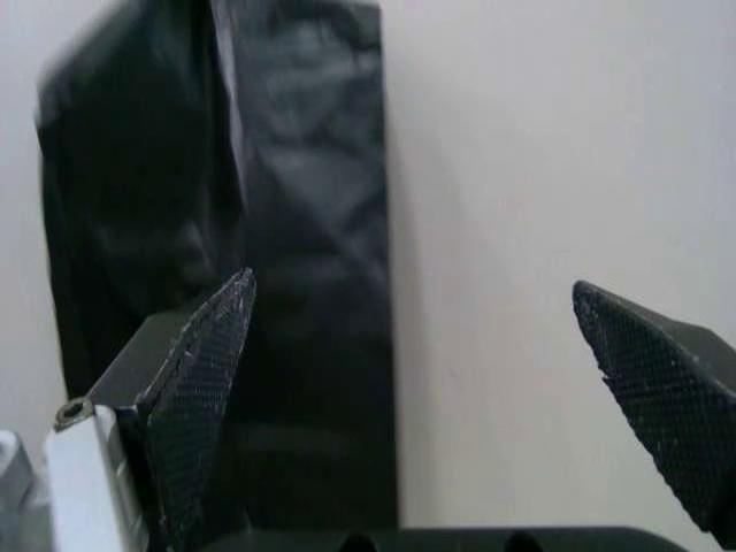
Tell me how far it is between the surface at (289, 405) and the surface at (579, 499). A rough figure will do.
Answer:
27 centimetres
Estimate how far from the lens the surface at (407, 355) is. A rough figure will do.
Answer:
36 centimetres
How far is the surface at (289, 405) from me, looking through this camera? A rough figure will do.
Answer:
31 centimetres
The surface at (567, 476) — depth? A rough figure will do.
Answer:
34 centimetres
Say the depth of the surface at (107, 292). A rough figure will do.
Answer:
33 centimetres
does the surface at (38, 309) exceed 30 centimetres in distance from the camera
Write 1 for yes and 0 for no.
Answer:
1
From where this photo was taken, how far away is the surface at (82, 240)? A rough figure will do.
Answer:
32 centimetres
In three-dimensional space, how far apart are the surface at (567, 476) and the surface at (38, 309)? A rough figure will do.
Answer:
59 centimetres
